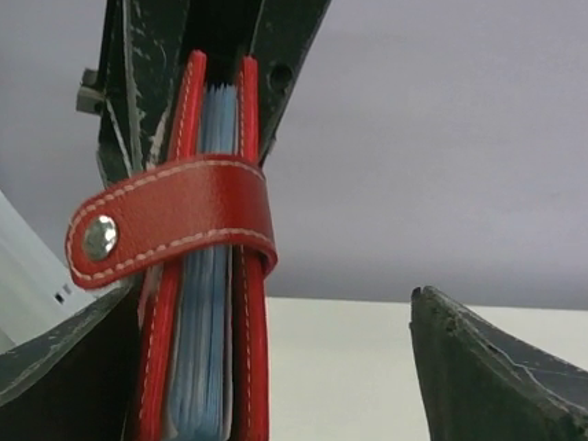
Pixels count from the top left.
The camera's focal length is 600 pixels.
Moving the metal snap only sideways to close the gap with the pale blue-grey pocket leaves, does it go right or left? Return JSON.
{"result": "right"}
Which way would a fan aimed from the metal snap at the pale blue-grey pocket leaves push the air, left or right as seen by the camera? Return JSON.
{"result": "right"}
